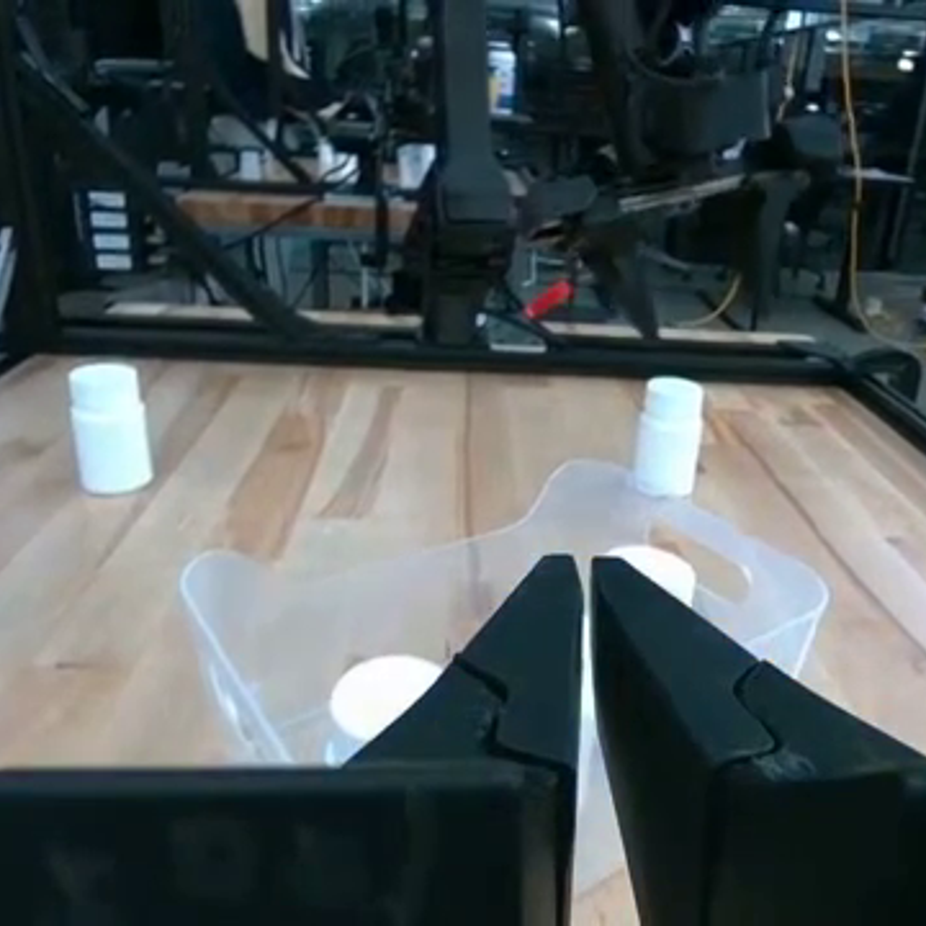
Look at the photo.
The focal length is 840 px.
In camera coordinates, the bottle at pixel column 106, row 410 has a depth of 0.484 m.
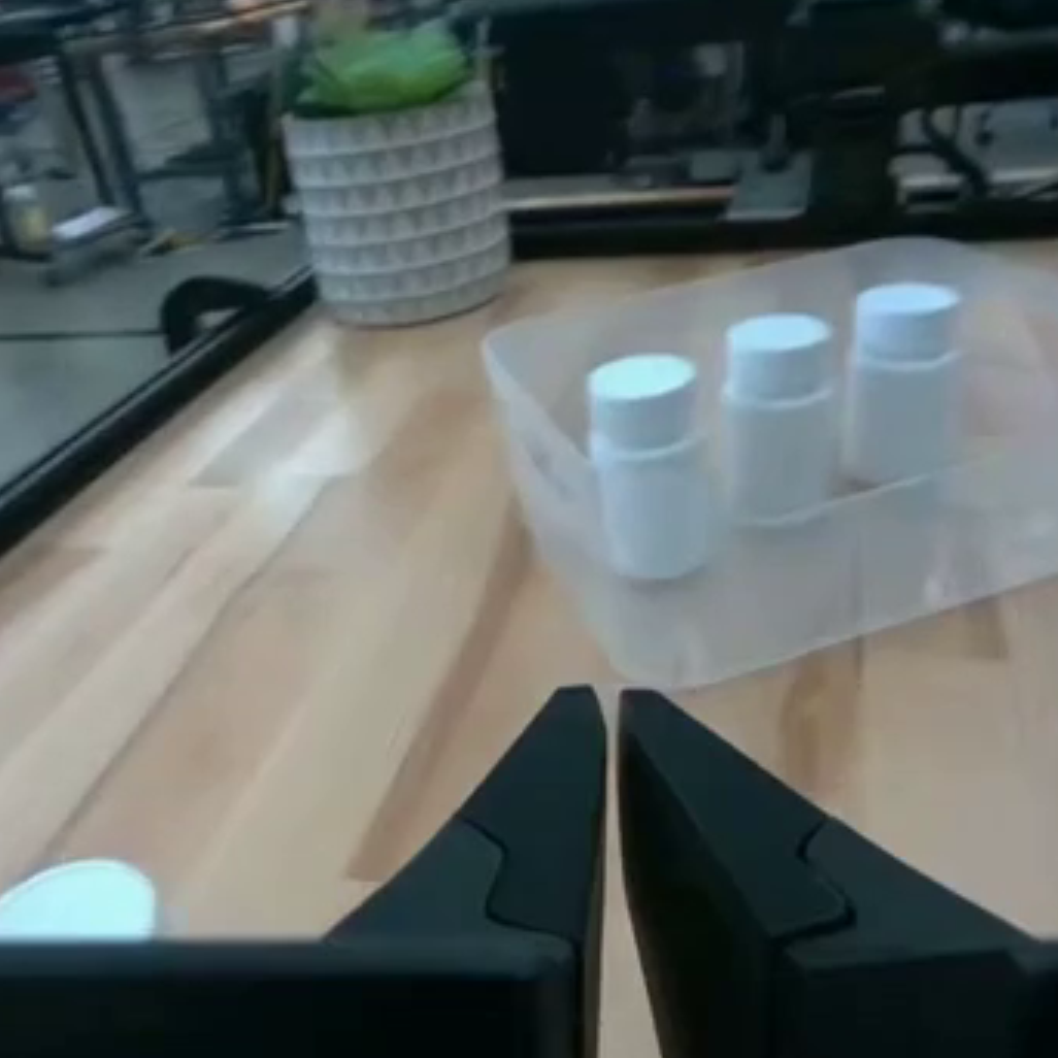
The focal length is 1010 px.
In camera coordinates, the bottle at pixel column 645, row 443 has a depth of 0.304 m.
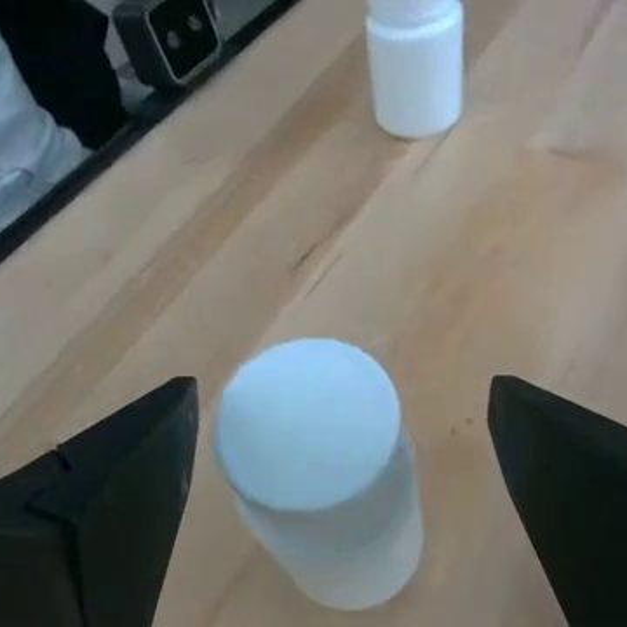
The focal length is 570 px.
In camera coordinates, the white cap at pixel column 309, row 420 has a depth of 0.104 m.
